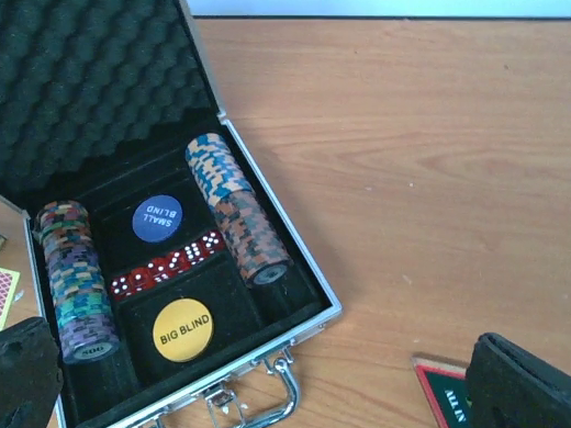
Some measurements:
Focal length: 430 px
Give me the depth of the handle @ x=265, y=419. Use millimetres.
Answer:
The depth is 286 millimetres.
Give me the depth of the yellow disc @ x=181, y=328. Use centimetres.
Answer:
About 32.3 centimetres.
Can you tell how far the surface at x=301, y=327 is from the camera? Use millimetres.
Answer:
Maybe 292 millimetres.
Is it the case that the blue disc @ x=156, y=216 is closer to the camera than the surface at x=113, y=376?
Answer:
No
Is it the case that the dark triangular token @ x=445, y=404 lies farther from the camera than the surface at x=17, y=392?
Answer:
Yes
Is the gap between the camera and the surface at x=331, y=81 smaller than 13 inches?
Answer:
No
